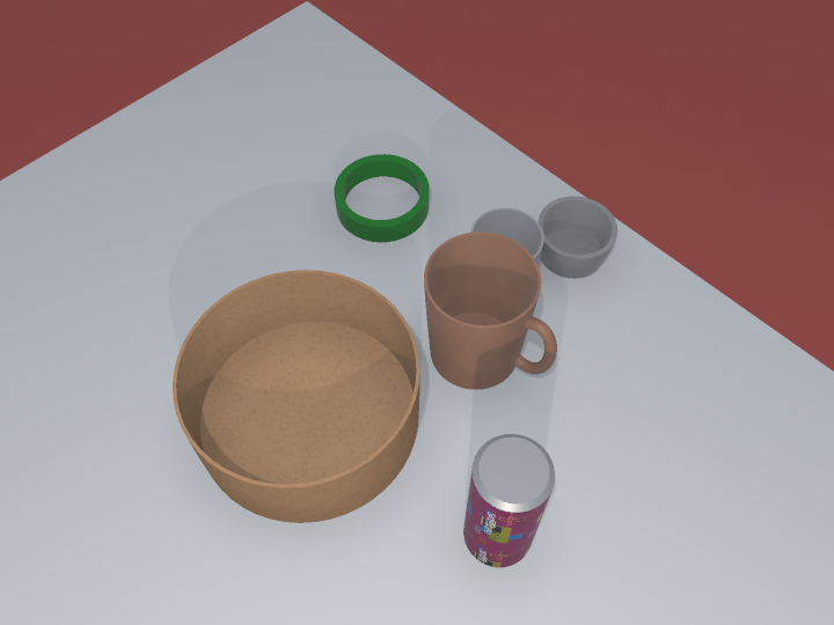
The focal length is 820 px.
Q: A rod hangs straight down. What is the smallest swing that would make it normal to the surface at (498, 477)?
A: 0 deg.
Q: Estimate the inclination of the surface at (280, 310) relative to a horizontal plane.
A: 89 deg.
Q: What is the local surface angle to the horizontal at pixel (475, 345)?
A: 87 deg.
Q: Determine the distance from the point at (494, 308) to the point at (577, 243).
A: 0.118 metres.
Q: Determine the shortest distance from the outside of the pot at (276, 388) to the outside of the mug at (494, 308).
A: 0.018 metres.
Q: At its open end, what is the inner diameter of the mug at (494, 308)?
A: 0.086 metres.
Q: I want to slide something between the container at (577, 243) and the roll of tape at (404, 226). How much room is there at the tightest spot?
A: 0.108 metres.
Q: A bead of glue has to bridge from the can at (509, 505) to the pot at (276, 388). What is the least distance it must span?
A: 0.064 metres.
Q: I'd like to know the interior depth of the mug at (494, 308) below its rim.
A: 0.107 metres.
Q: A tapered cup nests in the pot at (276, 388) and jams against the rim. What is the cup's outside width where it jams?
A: 0.181 metres.
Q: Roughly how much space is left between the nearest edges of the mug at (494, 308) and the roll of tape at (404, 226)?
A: 0.099 metres.
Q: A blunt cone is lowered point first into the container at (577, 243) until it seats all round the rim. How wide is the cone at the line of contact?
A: 0.063 metres.
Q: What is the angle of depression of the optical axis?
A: 58 deg.
